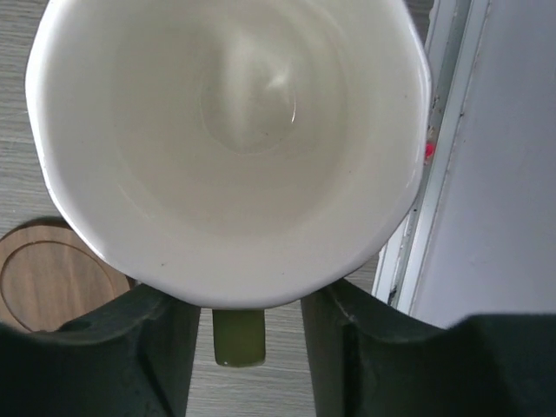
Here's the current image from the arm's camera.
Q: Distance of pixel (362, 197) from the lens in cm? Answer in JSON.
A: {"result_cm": 8.3}
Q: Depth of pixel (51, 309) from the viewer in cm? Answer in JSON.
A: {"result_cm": 22.2}
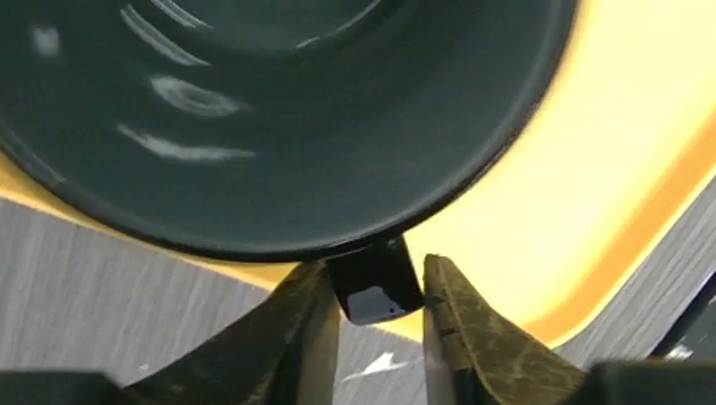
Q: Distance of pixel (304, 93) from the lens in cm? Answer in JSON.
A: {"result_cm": 15.7}
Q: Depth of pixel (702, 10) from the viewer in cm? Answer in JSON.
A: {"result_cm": 18.6}
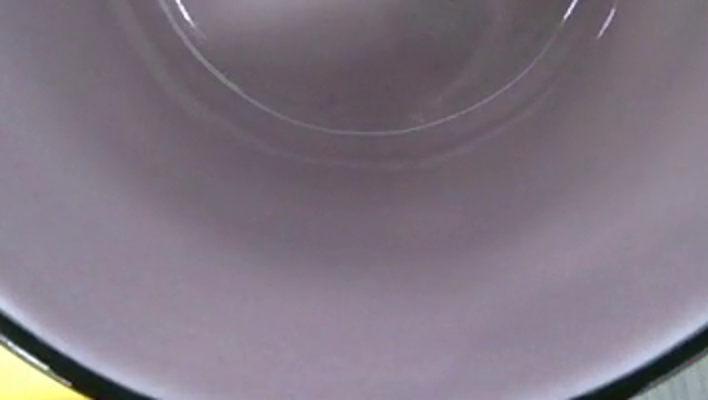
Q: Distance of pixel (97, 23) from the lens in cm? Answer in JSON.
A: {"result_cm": 11.2}
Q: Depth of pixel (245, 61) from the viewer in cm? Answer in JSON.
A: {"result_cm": 14.2}
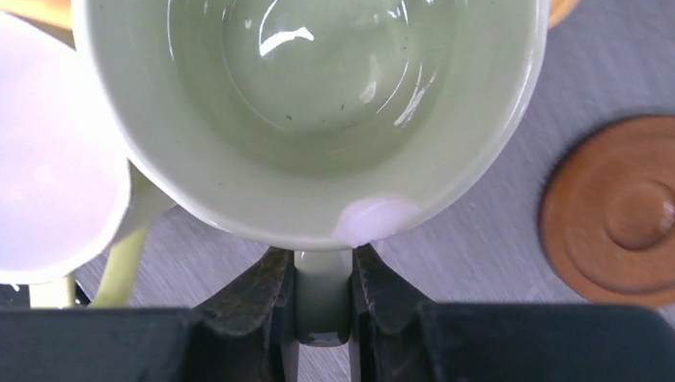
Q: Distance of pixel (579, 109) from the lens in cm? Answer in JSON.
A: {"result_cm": 22.4}
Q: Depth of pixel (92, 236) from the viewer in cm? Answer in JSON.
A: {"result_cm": 12.8}
